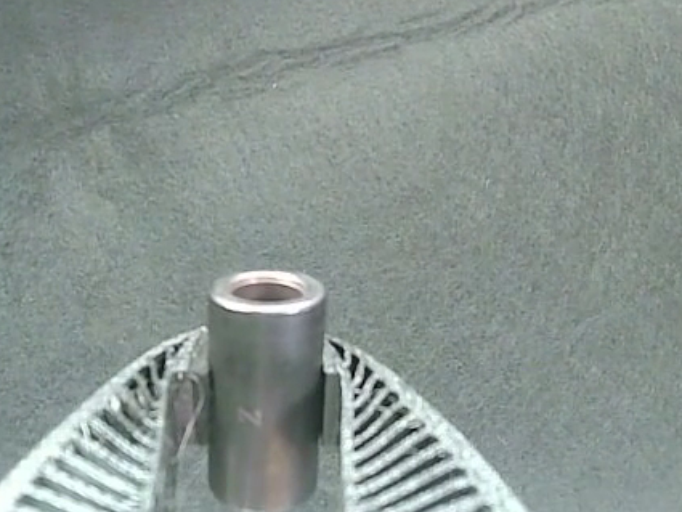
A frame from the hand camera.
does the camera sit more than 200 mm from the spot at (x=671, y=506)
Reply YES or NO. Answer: YES
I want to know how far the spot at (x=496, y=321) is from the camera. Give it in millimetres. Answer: 278 mm
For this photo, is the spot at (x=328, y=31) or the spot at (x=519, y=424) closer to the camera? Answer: the spot at (x=519, y=424)
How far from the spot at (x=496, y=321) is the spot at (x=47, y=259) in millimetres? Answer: 164 mm
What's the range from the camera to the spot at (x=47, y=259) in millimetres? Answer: 245 mm
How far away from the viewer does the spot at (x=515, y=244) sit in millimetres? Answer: 294 mm
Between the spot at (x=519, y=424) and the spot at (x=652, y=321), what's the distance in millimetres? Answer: 74 mm
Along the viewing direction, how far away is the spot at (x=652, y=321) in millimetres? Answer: 295 mm
